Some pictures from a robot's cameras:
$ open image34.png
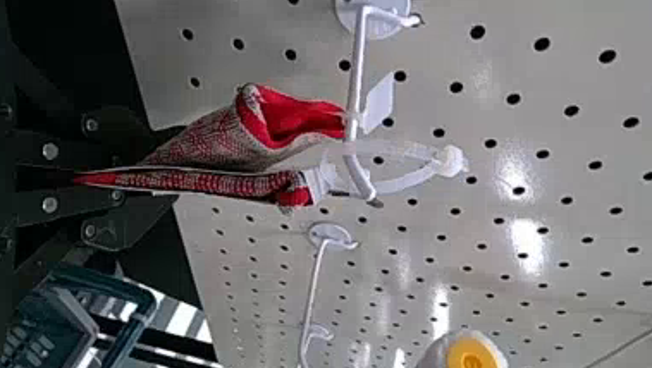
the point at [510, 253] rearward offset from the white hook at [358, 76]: 5.2 inches
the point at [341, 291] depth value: 13.9 inches
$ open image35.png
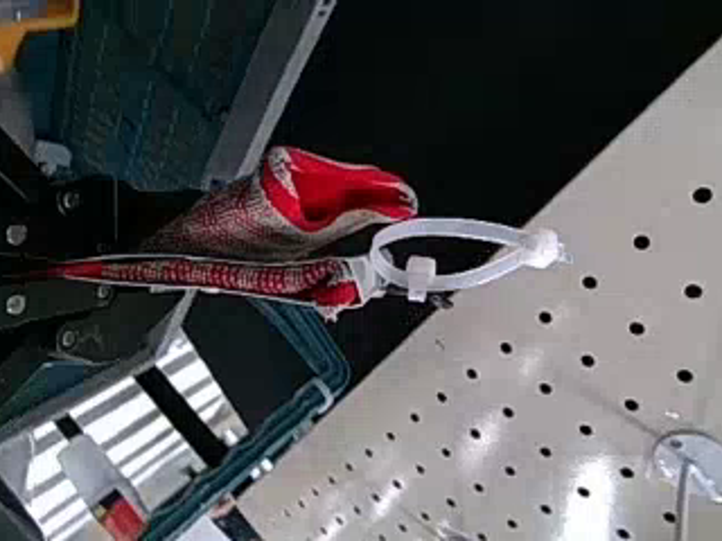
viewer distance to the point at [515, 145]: 9.5 inches
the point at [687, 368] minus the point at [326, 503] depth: -7.6 inches
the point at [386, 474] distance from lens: 13.9 inches
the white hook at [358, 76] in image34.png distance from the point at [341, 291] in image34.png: 10.2 inches
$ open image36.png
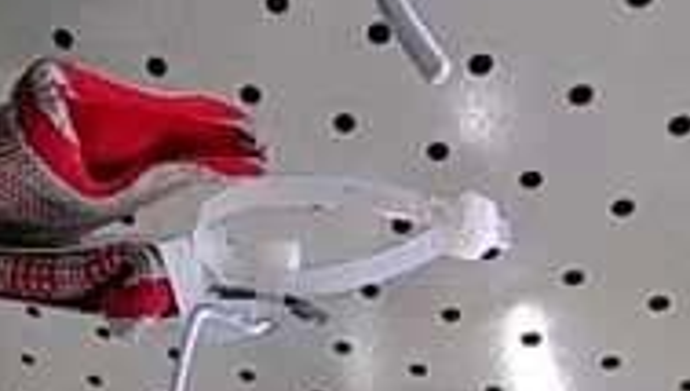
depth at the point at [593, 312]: 11.0 inches
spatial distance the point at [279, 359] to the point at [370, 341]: 1.4 inches
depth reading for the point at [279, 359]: 11.9 inches
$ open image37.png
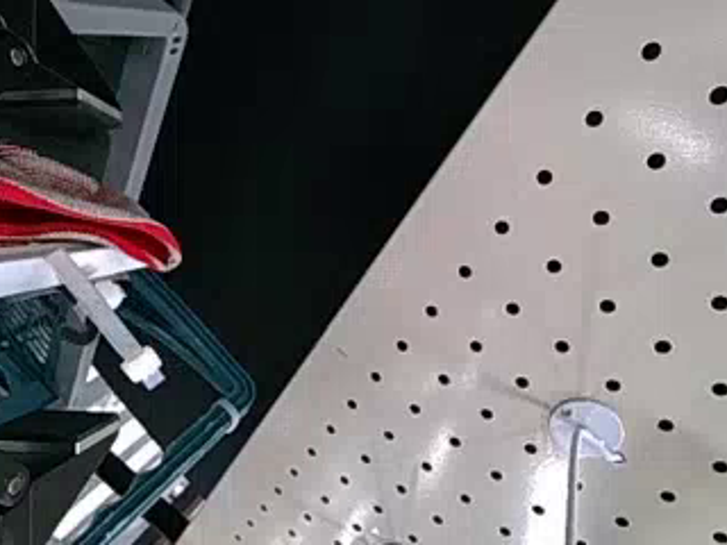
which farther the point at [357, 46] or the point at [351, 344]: the point at [351, 344]
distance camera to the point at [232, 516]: 16.1 inches
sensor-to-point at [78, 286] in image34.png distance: 13.1 inches
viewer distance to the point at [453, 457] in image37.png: 11.6 inches
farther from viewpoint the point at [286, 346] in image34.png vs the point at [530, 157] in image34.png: the point at [286, 346] in image34.png
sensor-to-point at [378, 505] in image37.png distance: 13.1 inches
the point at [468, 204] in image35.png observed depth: 10.4 inches
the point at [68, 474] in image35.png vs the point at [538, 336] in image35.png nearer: the point at [538, 336] in image35.png
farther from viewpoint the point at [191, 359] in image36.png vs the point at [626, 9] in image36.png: the point at [191, 359] in image36.png
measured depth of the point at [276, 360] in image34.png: 20.4 inches
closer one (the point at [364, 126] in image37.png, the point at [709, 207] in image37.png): the point at [709, 207] in image37.png
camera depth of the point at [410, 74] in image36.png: 9.2 inches
